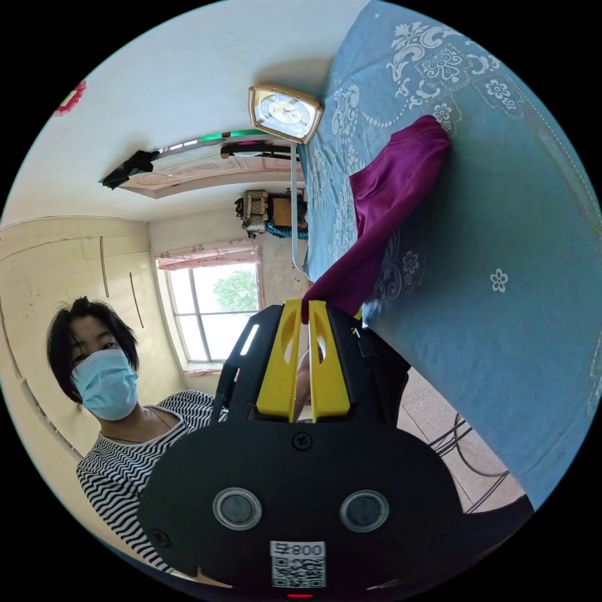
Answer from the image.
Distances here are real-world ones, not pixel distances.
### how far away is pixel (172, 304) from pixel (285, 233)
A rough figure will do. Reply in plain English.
Close to 13 ft.

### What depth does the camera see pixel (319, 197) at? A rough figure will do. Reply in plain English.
Depth: 4 ft.

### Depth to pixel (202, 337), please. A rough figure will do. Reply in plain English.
Depth: 16 ft.

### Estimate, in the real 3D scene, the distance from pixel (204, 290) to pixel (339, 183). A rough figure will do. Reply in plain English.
Roughly 15 ft in a straight line.

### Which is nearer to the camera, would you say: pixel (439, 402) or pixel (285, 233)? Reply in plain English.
Pixel (439, 402) is closer to the camera.

